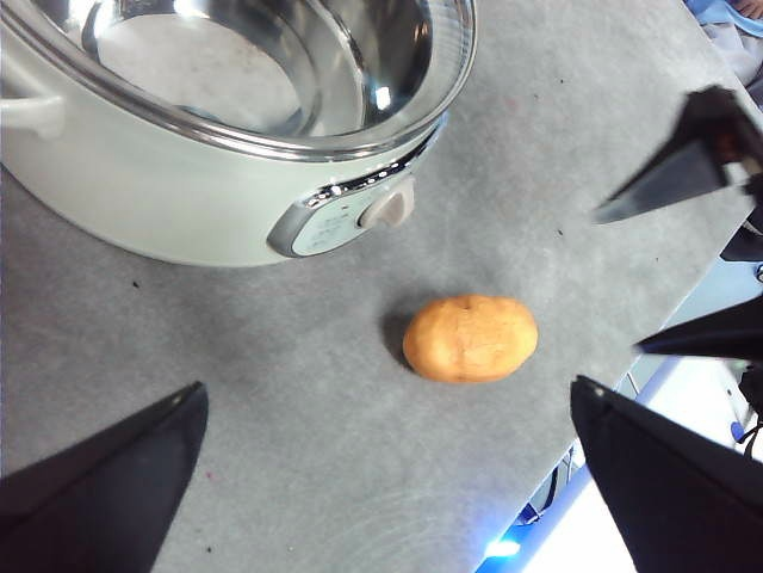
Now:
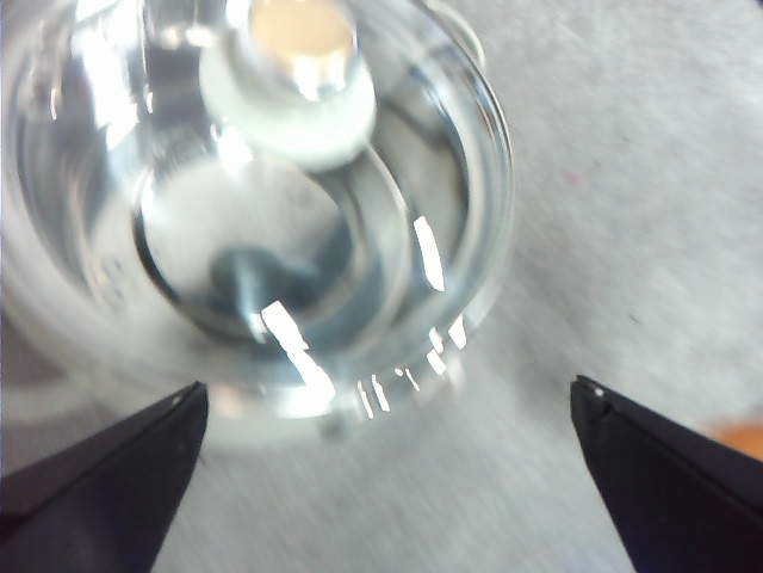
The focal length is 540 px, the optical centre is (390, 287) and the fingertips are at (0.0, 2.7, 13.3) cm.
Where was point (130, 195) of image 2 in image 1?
[86, 9]
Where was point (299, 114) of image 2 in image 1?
out of view
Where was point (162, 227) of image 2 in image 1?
[116, 50]
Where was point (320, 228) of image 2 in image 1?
[275, 102]
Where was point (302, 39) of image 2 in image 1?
out of view
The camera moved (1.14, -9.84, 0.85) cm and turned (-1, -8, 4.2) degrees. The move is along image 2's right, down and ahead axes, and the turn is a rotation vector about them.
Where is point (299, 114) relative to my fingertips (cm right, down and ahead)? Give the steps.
Same point in image 1: out of view, so can't triangulate
Depth by eye ~ 20.2 cm
Right of the camera = (x - centre x) * depth / focal length = (299 - 390) * 20.2 / 540 = -3.4 cm
Down from the camera = (y - centre y) * depth / focal length = (114 - 287) * 20.2 / 540 = -6.5 cm
From the fingertips = (right, down, depth) - fingertips = (-3.4, -6.5, 20.2) - (0.0, 2.7, 13.3) = (-3.4, -9.2, 6.9) cm
Would the fingertips close on that exact spot? no
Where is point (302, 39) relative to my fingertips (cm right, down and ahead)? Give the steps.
Same point in image 1: out of view, so can't triangulate
Depth by eye ~ 19.7 cm
Right of the camera = (x - centre x) * depth / focal length = (302 - 390) * 19.7 / 540 = -3.2 cm
Down from the camera = (y - centre y) * depth / focal length = (39 - 287) * 19.7 / 540 = -9.0 cm
From the fingertips = (right, down, depth) - fingertips = (-3.2, -9.0, 19.7) - (0.0, 2.7, 13.3) = (-3.2, -11.7, 6.4) cm
Would the fingertips close on that exact spot? no
